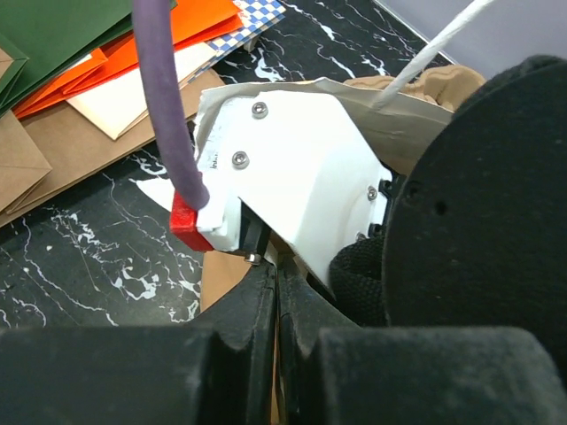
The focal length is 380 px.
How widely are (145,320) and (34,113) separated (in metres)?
0.23

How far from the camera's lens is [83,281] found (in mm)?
358

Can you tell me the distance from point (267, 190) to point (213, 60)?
1.169ft

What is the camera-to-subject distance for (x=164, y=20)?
72 millimetres

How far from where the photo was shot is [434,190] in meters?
0.07

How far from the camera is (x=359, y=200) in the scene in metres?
0.14

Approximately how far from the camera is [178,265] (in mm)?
382

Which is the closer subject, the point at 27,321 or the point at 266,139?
the point at 266,139

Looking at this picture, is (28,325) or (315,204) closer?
(315,204)

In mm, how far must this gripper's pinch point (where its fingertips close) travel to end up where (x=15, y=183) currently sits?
288

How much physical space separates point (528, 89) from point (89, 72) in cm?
40.1

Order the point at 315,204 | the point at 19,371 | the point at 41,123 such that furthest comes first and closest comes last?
the point at 41,123, the point at 315,204, the point at 19,371

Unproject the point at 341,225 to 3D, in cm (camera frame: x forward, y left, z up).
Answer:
(13.0, -2.0, -0.4)

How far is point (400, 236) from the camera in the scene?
7.3 cm

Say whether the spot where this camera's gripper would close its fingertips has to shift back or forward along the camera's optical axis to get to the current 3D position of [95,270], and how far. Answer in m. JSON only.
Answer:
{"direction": "forward", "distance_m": 0.214}

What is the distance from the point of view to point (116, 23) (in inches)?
14.94

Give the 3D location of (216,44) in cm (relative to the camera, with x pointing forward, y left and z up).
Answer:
(43.2, 7.5, 19.0)

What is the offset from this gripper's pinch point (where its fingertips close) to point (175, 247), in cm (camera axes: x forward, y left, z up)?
(23.9, 10.7, -1.6)

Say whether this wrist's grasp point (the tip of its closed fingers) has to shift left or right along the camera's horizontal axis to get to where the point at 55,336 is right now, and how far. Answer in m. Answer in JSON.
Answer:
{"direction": "left", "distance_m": 0.017}

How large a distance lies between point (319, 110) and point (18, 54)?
32.8 cm

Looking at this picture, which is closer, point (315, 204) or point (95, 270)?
point (315, 204)

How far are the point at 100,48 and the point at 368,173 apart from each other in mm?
368

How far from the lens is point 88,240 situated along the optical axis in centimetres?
37.2

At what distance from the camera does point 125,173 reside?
405 mm

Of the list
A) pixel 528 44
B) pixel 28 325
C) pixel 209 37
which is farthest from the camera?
pixel 528 44

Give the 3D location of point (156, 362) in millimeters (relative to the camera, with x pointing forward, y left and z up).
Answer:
(32, 11, -13)

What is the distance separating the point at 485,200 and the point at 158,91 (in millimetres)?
64
